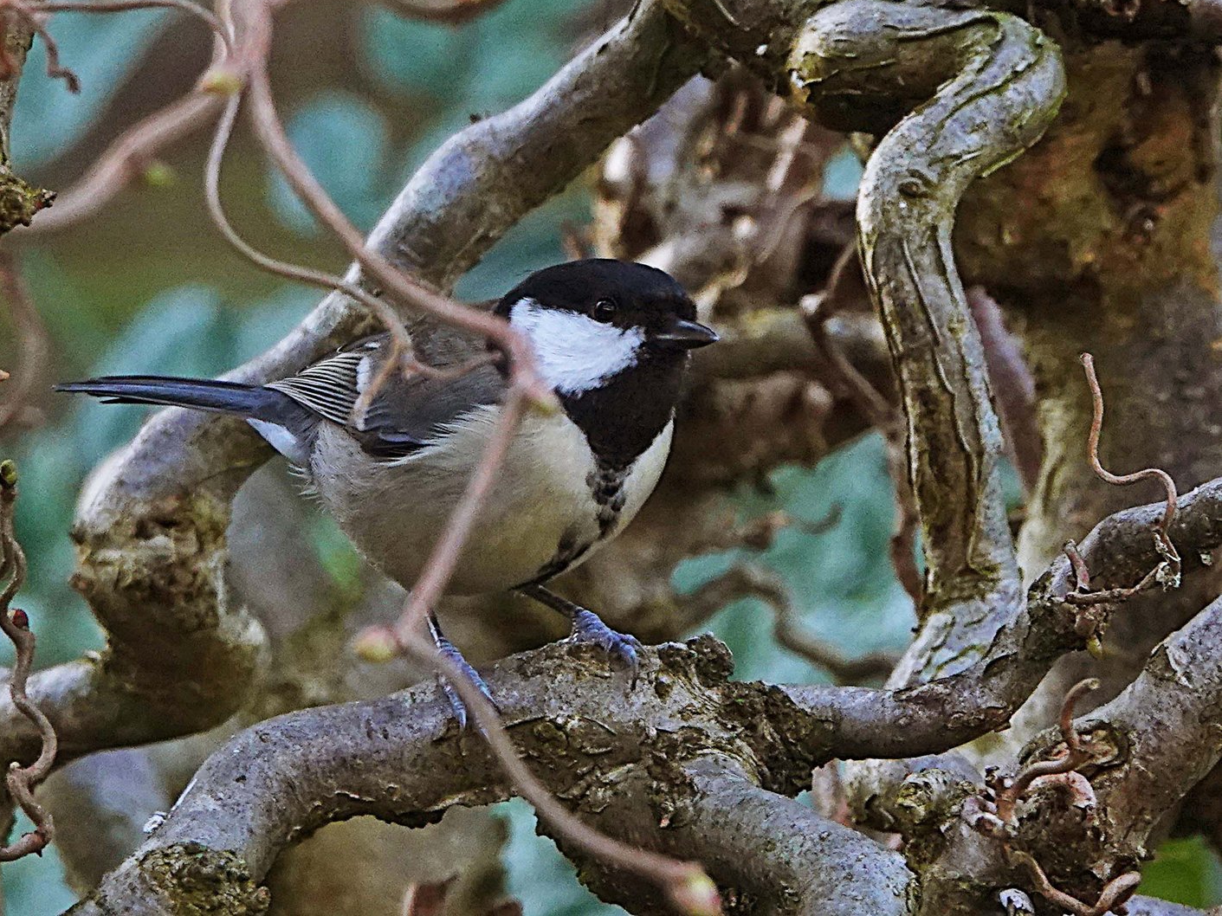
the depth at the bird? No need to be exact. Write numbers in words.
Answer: Forty-five centimetres.
